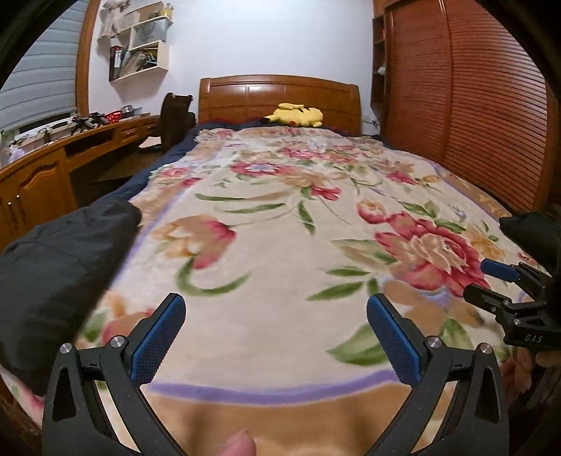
Query: Is distance camera to pixel (347, 310) smaller than 20 in? Yes or no?
Result: yes
Query: Is distance camera to pixel (332, 333) smaller than 10 in? Yes or no?
Result: yes
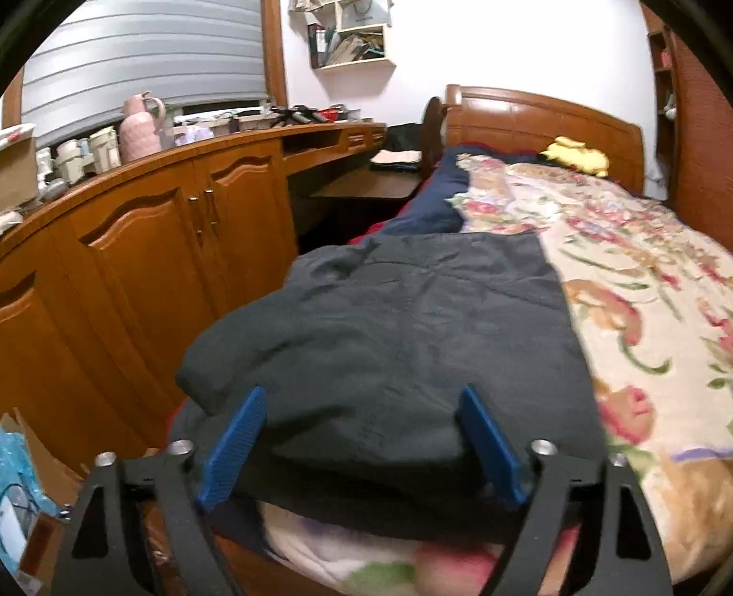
Query: Is distance camera to pixel (389, 366) smaller than 10 in? Yes or no?
Result: yes
Query: Is distance camera to pixel (431, 158) smaller than 17 in? Yes or no?
Result: no
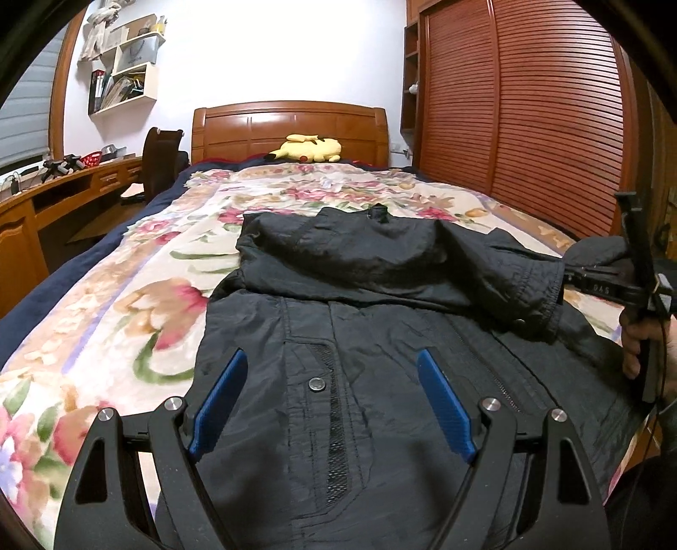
Query: Is distance camera to pixel (172, 184) smaller than 95 in? Yes or no?
Result: yes
Query: Is distance camera to pixel (319, 65) smaller than 30 in? Yes or no?
Result: no
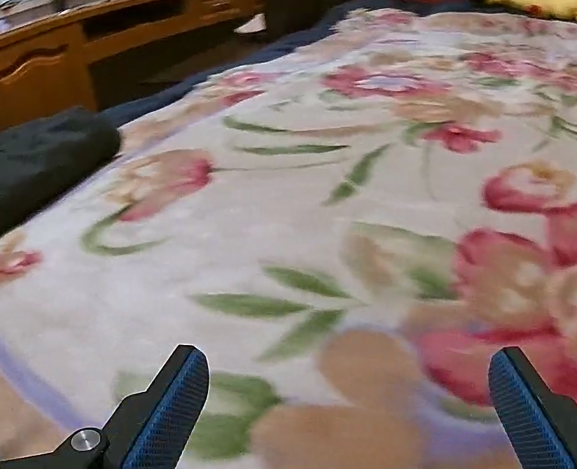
Query: Is distance camera to pixel (459, 125) smaller than 10 in? Yes or no?
Result: no
Query: Is distance camera to pixel (510, 404) smaller than 2 in? Yes or no?
Result: no
